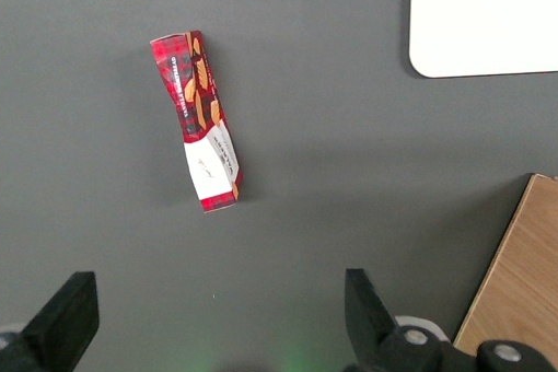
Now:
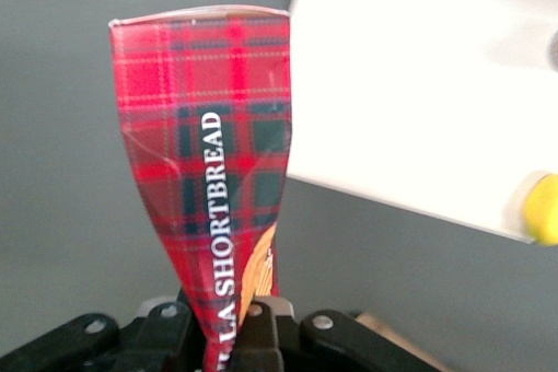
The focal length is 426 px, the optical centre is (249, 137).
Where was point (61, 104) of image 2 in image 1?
[253, 82]
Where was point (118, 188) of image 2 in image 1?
[313, 133]
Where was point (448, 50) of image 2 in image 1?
out of view
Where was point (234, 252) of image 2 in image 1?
moved
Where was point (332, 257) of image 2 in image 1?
[497, 134]
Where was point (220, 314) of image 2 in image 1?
moved
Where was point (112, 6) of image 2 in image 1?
out of view
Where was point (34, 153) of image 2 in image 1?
[242, 127]
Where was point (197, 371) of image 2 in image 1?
on the gripper
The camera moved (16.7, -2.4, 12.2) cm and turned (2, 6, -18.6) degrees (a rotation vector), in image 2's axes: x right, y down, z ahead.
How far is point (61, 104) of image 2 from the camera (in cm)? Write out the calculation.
In image 1: (253, 82)
Lens distortion: small
Without the rotation = (253, 82) rotated by (-2, -6, 18.6) degrees = (224, 94)
Parallax in x = 224 - 61 = 163 px
Pixels from centre = 224 - 249 = -25 px
Depth = (focal length * move right - pixels from centre * move ahead) / parallax = (426 * 16.7 - (-25) * 12.2) / 163 = (7114.2 - (-305)) / 163 = 7419.2 / 163 = 45.5 cm
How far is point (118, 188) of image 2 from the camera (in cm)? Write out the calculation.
In image 1: (313, 133)
Lens distortion: small
Without the rotation = (313, 133) rotated by (-2, -6, 18.6) degrees = (264, 161)
Parallax in x = 264 - 118 = 146 px
Pixels from centre = 264 - 249 = 15 px
Depth = (focal length * move right - pixels from centre * move ahead) / parallax = (426 * 16.7 - 15 * 12.2) / 146 = (7114.2 - 183) / 146 = 6931.2 / 146 = 47.5 cm
